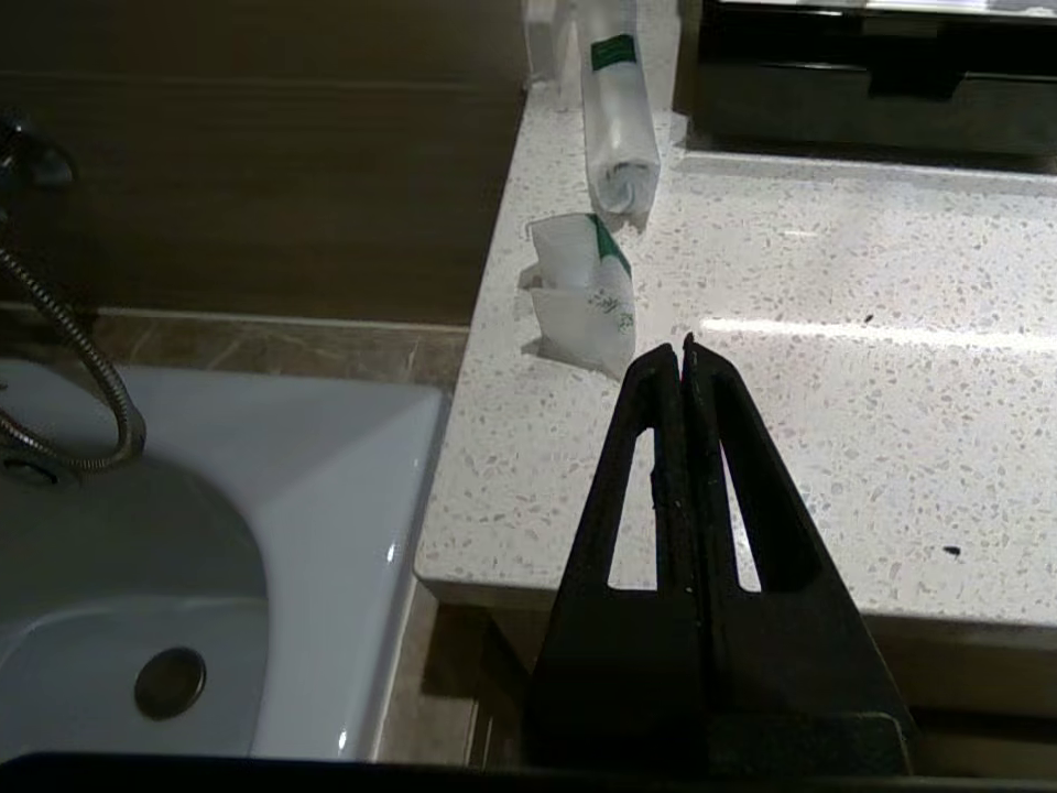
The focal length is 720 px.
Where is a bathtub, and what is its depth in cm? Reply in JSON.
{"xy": [135, 552], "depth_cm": 78.0}
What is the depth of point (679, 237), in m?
0.369
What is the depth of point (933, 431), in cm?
30.8
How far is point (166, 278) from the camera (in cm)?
62.8
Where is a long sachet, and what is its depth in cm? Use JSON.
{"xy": [618, 121], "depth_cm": 40.3}
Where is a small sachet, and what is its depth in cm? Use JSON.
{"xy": [581, 292], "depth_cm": 30.2}
